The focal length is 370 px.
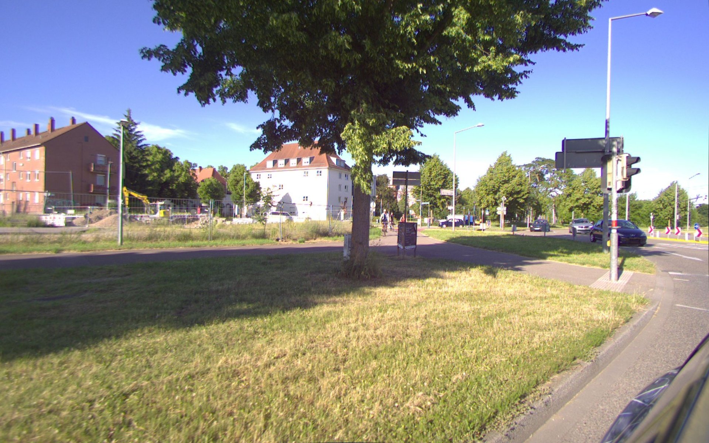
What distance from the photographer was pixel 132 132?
6509cm

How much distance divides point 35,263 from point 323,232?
523 inches

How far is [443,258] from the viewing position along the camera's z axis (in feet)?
39.7

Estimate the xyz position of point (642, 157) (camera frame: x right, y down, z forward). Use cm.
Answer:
(711, -141, 890)

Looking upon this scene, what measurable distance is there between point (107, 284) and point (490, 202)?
6046 centimetres

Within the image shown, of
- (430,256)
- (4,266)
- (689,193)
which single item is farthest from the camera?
(689,193)

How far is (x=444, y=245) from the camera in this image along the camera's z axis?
60.0 ft

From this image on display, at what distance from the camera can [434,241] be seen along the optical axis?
2027 centimetres

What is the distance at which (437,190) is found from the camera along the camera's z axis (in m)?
62.8

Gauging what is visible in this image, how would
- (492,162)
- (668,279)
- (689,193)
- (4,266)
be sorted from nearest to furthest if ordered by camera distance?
(4,266) → (668,279) → (492,162) → (689,193)

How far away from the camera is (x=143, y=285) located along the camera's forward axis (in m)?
6.97

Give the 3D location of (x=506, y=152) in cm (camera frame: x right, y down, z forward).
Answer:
(2608, -1032, 6084)

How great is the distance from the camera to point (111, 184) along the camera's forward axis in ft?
176

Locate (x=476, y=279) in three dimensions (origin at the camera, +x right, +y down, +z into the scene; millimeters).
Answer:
(2830, 1339, 8211)

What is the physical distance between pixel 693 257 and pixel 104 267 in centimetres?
1995

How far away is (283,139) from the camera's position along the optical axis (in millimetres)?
8911

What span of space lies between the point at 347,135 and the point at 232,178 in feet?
242

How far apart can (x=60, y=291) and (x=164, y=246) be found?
7.23 metres

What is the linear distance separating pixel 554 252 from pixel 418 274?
8.75 m

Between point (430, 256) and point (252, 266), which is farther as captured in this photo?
point (430, 256)

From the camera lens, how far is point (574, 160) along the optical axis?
15.8 meters

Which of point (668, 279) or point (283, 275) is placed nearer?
point (283, 275)

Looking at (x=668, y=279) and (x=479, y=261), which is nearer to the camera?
(x=668, y=279)
